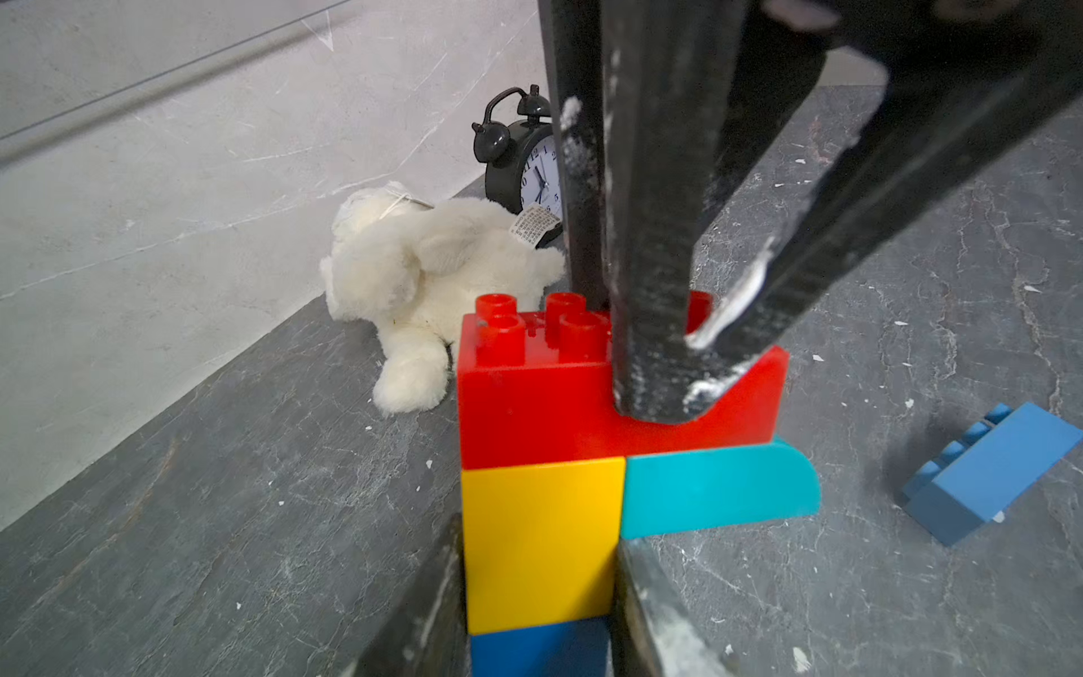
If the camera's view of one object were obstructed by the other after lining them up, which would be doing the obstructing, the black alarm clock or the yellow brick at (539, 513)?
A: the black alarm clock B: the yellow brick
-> B: the yellow brick
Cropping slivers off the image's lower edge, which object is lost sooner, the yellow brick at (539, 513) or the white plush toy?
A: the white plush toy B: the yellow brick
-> B: the yellow brick
